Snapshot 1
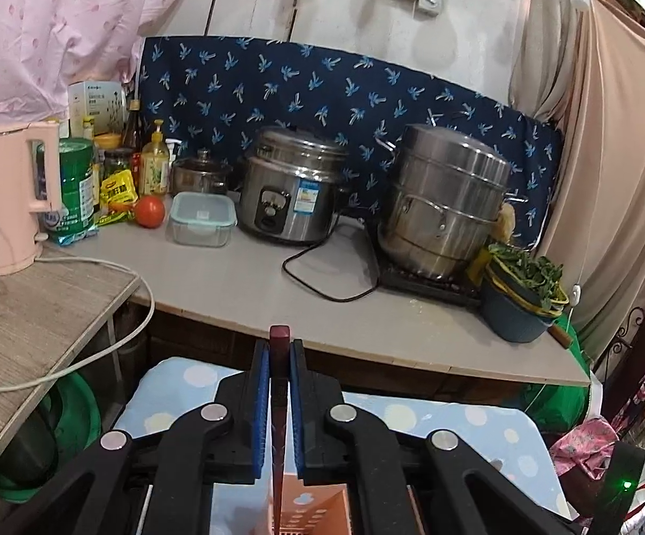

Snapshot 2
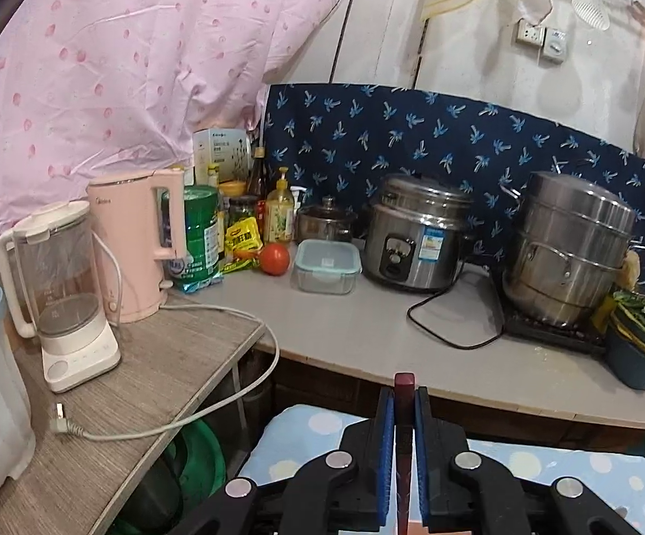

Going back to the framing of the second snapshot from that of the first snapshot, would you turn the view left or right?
left
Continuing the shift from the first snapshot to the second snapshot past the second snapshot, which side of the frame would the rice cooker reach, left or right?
right
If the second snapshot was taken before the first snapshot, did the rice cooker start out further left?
no
